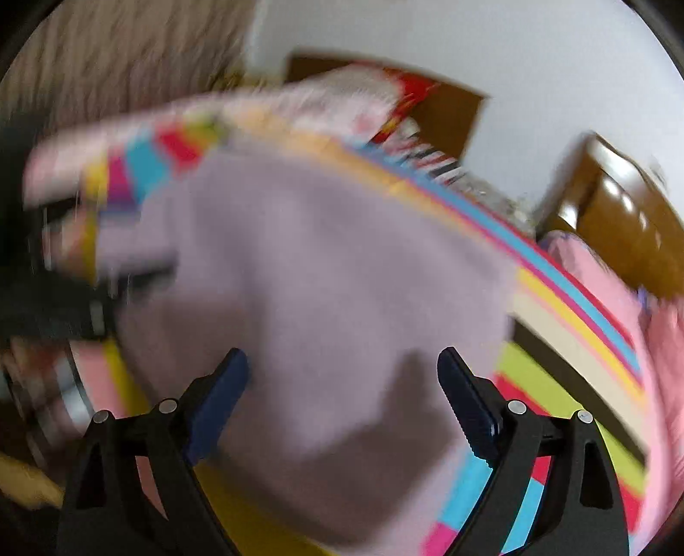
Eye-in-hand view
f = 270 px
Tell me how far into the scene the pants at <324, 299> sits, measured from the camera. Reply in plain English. The camera is 134 mm from the pants at <324, 299>.
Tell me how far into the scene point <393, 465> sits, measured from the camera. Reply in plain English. The camera is 91 mm from point <393, 465>.
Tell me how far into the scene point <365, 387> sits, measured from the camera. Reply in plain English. The camera is 111 mm from point <365, 387>.
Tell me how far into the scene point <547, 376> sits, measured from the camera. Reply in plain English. The camera is 185 mm from point <547, 376>.
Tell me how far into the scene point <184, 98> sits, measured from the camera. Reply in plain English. The camera is 1377 mm from point <184, 98>.
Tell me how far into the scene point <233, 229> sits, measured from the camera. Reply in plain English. The camera is 152 mm from point <233, 229>.
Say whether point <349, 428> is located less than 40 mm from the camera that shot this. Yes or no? no
